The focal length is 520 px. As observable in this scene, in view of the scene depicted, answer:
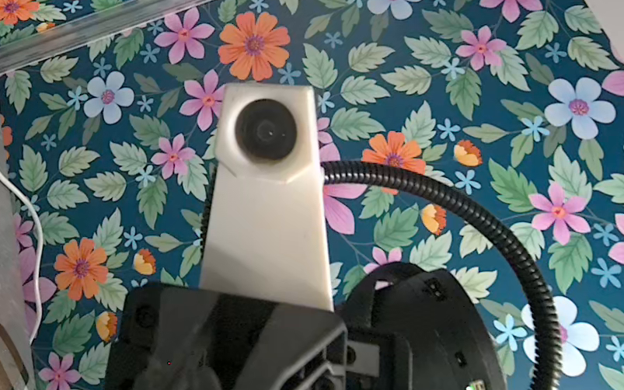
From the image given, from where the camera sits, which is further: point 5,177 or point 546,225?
point 546,225

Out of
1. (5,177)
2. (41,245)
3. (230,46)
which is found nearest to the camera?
(5,177)

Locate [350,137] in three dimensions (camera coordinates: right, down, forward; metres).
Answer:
(0.049, -0.084, 0.812)

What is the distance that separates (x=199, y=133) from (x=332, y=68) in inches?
8.99

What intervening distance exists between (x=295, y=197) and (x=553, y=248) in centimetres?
69.3

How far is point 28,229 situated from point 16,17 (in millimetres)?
314

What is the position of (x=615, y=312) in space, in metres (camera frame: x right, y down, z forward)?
(0.360, 0.125, 0.790)

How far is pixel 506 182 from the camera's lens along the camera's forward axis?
0.81 m

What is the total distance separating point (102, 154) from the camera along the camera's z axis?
788mm

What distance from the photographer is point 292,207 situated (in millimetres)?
184

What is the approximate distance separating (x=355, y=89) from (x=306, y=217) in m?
0.66

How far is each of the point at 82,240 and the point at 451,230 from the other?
0.54 meters

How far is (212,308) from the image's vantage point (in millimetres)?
171

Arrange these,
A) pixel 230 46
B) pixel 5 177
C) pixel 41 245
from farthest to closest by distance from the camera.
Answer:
pixel 230 46 > pixel 41 245 > pixel 5 177

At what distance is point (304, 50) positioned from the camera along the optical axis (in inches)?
32.67

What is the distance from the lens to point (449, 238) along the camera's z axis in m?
0.80

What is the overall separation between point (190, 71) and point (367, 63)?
0.28 metres

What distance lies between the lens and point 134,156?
79.1cm

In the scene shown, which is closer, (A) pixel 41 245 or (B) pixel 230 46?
(A) pixel 41 245

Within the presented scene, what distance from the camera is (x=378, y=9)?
33.40 inches

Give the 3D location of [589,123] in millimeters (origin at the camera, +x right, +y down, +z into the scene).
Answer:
(373, -103, 836)

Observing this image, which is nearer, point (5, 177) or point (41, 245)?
point (5, 177)

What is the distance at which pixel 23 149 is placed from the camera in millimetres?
779
